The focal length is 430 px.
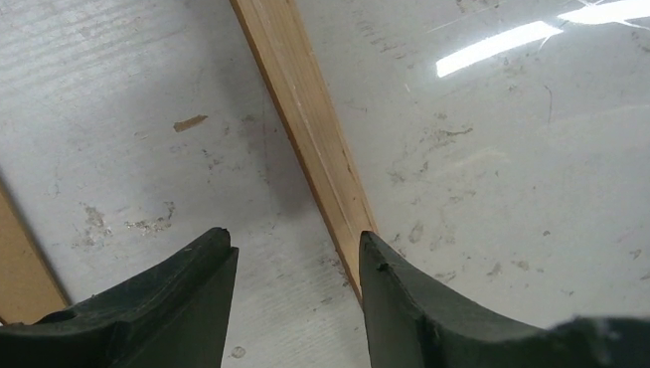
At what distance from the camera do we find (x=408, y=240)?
0.204 m

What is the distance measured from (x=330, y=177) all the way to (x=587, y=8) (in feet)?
0.432

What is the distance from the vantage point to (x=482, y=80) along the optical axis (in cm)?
18.4

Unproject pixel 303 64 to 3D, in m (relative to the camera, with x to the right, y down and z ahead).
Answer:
(-0.008, -0.043, 0.156)

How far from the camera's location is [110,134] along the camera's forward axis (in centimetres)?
15.0

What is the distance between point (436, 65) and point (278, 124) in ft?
0.225

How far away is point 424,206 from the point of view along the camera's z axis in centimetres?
19.9

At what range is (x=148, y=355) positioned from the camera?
0.071m

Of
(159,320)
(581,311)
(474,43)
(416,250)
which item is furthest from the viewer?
(581,311)

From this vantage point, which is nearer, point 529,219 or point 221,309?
point 221,309

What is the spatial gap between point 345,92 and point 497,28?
69 millimetres

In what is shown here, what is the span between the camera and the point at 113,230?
6.38 inches

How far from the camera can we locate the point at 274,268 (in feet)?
0.618

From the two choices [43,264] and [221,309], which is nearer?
[221,309]

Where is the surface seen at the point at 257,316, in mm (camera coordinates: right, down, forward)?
(-31, 61, 195)

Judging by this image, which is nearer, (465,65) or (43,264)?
(43,264)

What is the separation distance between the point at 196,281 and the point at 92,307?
26 mm

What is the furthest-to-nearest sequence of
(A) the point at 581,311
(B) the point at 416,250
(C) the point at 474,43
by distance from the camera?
(A) the point at 581,311 → (B) the point at 416,250 → (C) the point at 474,43

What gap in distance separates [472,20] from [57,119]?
159mm

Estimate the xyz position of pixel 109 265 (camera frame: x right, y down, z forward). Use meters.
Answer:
(-0.085, 0.032, 0.166)

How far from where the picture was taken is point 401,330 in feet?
0.256

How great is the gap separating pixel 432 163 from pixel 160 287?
13.6 cm

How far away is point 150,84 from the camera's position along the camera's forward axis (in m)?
0.148
